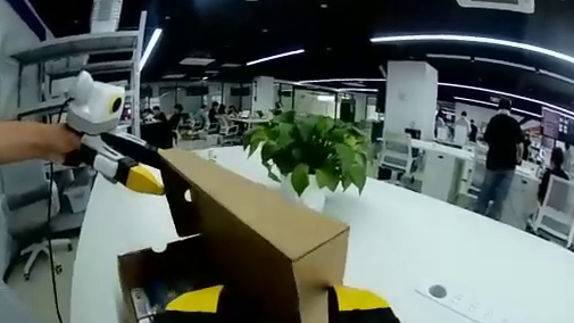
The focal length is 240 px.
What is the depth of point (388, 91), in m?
4.953
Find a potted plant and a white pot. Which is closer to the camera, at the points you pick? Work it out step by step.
Potted plant: pixel (318, 152), depth: about 61.6 cm
White pot: pixel (312, 198), depth: about 69.4 cm
Compare the depths: 61.6 < 69.4
Closer: potted plant
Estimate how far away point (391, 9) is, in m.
2.468
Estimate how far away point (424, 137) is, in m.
4.561
